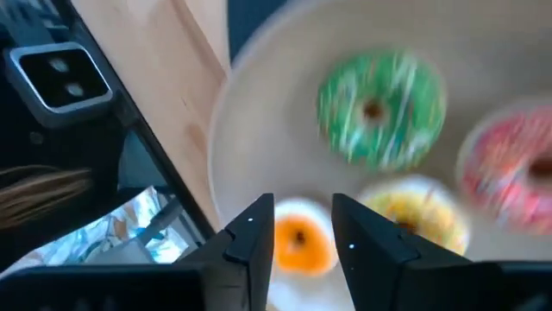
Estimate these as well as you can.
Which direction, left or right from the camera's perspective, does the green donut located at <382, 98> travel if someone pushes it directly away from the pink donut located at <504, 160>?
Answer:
left
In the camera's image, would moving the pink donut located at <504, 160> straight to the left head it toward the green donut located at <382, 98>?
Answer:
yes
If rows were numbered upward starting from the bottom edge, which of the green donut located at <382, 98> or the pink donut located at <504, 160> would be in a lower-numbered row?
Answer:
the pink donut
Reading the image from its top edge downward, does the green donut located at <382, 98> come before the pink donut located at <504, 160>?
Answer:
yes
